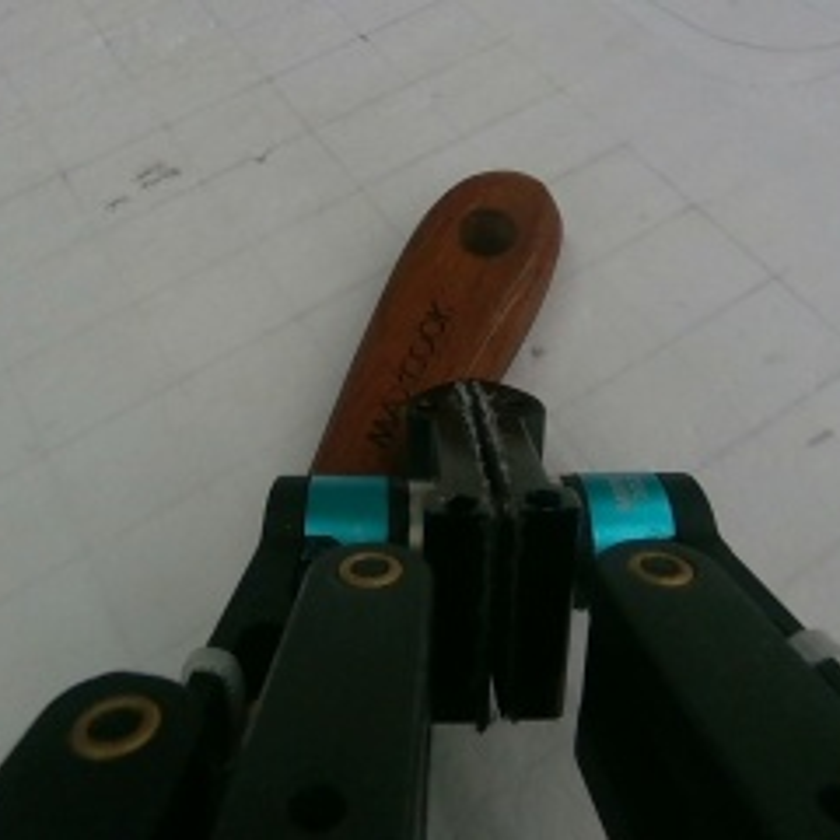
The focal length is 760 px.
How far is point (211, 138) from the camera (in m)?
0.155
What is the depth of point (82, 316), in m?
0.136
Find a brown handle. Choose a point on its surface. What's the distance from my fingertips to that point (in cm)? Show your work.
Where the fingertips would meet: pixel (448, 463), depth ≈ 11.2 cm
Brown handle: pixel (474, 271), depth ≈ 10.3 cm
Forward = object depth − fingertip depth = 10.3 − 11.2 = -0.9 cm
Right of the fingertips ≈ 0.3 cm
Down from the fingertips ≈ -2.6 cm
Distance = √(forward² + right² + down²) = √((-0.9)² + 0.3² + (-2.6)²) = 2.8 cm
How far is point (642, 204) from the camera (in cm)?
13.9
